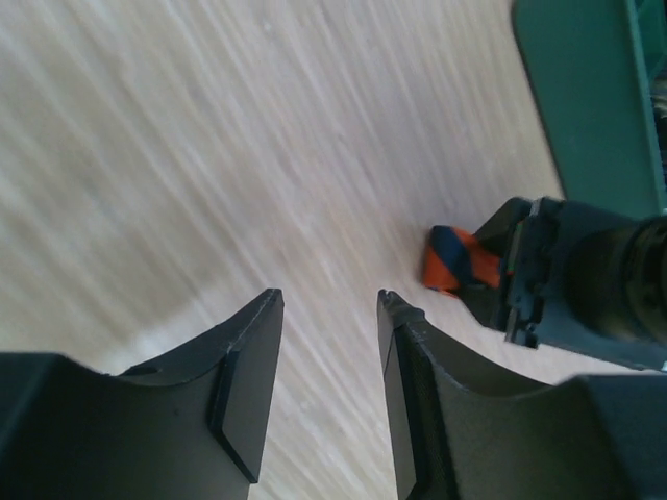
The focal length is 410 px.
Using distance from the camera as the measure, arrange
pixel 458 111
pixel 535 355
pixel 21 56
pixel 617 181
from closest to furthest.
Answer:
pixel 21 56
pixel 458 111
pixel 617 181
pixel 535 355

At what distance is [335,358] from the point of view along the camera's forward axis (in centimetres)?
24.2

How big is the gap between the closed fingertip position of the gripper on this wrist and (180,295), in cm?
7.6

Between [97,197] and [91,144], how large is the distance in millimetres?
21

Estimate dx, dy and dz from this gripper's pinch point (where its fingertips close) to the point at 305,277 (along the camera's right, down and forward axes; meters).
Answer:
(-0.013, -0.003, 0.076)

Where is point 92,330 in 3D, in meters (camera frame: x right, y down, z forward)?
(-0.099, 0.033, 0.164)

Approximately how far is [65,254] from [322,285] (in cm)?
12.5

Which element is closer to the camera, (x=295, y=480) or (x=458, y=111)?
(x=295, y=480)

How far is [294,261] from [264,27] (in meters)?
0.118

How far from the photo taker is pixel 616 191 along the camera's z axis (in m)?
0.355

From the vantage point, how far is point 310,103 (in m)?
0.218

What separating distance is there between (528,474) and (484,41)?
0.334 metres

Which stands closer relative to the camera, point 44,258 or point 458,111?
point 44,258

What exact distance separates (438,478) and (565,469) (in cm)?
4.0

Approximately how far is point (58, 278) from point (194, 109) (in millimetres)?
90

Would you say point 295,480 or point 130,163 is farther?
point 295,480

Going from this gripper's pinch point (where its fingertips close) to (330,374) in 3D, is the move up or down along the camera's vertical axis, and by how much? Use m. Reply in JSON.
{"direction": "down", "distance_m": 0.056}

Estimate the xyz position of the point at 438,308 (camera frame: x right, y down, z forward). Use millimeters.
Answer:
(75, 43, 297)

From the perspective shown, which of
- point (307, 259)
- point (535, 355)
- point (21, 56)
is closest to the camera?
point (21, 56)

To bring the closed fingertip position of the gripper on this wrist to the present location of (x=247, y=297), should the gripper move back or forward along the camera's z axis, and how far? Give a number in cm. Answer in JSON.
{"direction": "forward", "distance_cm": 5.6}

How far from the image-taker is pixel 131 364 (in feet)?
0.572

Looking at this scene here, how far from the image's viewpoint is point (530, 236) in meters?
0.208

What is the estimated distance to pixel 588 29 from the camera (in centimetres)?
28.7

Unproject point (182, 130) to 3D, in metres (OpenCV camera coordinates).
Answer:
(-0.067, -0.053, 0.180)

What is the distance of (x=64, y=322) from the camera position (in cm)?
15.8

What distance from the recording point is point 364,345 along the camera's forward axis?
25.6 centimetres

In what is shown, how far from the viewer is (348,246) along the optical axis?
0.794 feet
